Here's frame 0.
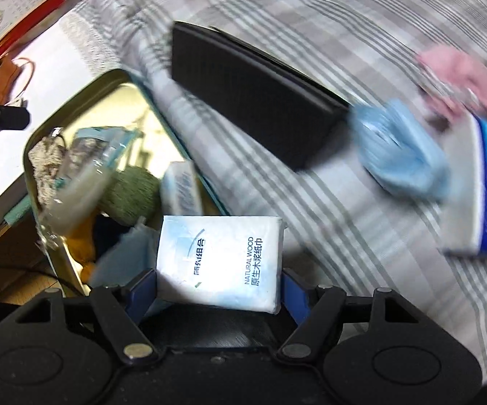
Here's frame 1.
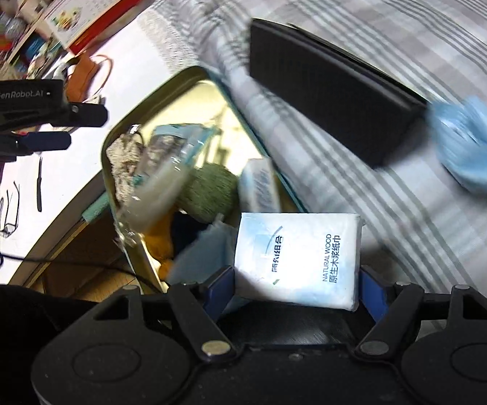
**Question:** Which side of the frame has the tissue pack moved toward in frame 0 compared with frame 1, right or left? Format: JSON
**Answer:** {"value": "left"}

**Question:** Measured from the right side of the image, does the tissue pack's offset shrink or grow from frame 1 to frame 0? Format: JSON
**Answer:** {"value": "grow"}

